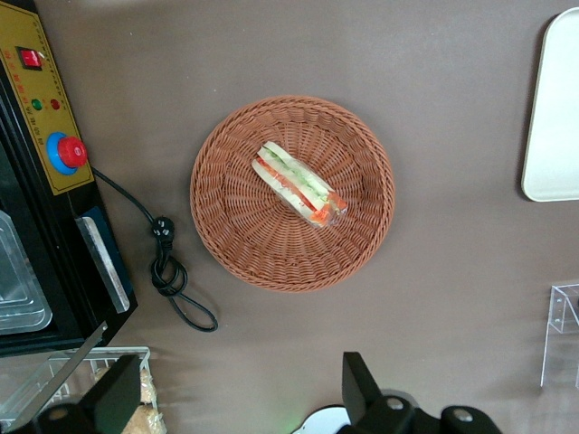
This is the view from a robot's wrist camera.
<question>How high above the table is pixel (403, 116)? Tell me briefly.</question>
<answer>Relative to the table, the height of pixel (403, 116) is 0 mm.</answer>
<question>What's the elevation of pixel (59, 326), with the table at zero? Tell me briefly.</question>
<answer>Pixel (59, 326) is 144 mm above the table.</answer>
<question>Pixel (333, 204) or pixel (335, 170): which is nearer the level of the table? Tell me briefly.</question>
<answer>The one that's lower is pixel (335, 170).</answer>
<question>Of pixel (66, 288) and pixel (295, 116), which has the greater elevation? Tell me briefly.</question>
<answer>Of pixel (66, 288) and pixel (295, 116), pixel (66, 288) is higher.</answer>
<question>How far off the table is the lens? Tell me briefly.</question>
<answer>The lens's height over the table is 545 mm.</answer>
